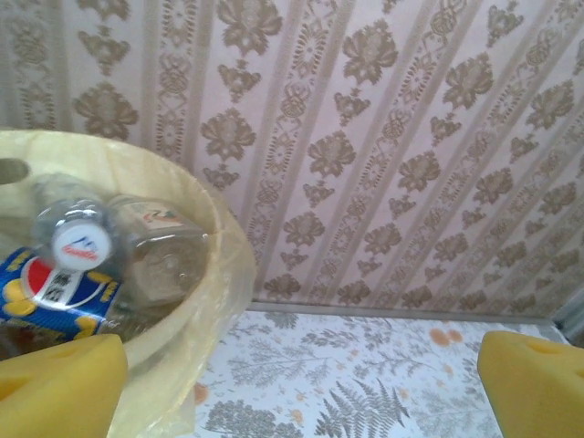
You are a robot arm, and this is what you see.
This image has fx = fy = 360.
(1) Checking: how far is the white cap seen at 76,243 from my camera right now? Use centimeters. Number only.
Solution: 22.8
(2) Is the blue label seen at 50,287 more than 50 cm from where the picture was taken? Write 1 for yes and 0 for no.
Solution: 0
(3) Which of the point at 310,235 and the point at 373,295 is at the greater distance from the camera?
Solution: point at 373,295
(4) camera to the point at 113,101 distance pls
Use centimeters. Number only.
Solution: 40.4
(5) What is the range offset of the point at 318,264 behind the point at 353,94? Use centimeters. Number only.
Solution: 17.9
(6) Please determine how far apart the blue label seen at 50,287 and the point at 353,94 are. Use centimeters. Number only.
Solution: 37.2
(7) Give me the depth of the point at 281,367. Use centimeters. Number only.
Solution: 54.2
